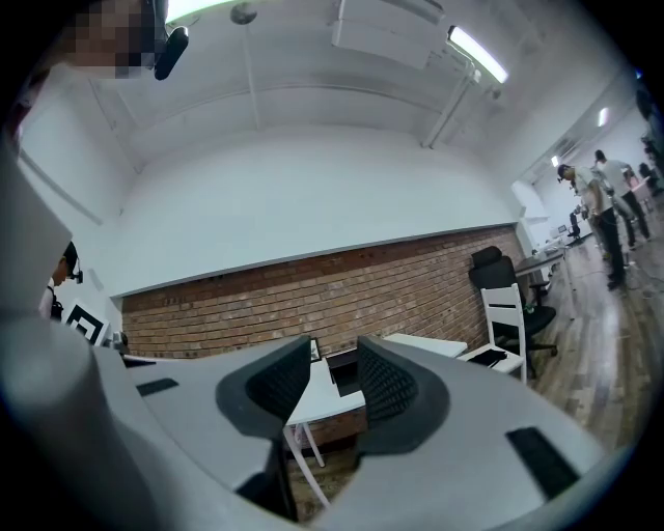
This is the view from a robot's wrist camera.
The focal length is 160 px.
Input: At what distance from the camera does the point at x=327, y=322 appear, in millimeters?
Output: 998 millimeters.
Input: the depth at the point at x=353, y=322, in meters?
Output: 1.020 meters.
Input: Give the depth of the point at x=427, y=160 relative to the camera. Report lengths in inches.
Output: 63.5 inches.
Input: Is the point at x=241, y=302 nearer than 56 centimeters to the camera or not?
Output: No.
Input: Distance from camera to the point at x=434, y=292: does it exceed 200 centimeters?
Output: No.
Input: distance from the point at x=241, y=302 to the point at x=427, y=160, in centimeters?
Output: 250.2 centimeters.
